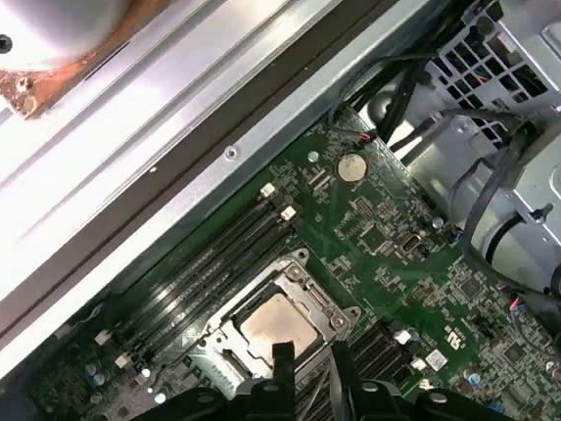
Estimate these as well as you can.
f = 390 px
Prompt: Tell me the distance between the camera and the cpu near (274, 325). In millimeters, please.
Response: 267

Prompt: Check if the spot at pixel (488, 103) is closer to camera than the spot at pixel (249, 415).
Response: no

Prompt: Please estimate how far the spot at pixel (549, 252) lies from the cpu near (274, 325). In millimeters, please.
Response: 216

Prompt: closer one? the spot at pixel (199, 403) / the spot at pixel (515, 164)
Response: spot at pixel (199, 403)

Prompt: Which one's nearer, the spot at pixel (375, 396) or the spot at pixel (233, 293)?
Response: spot at pixel (375, 396)

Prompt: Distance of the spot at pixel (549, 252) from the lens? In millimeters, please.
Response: 290

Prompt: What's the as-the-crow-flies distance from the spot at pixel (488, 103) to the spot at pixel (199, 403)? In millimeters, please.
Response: 249

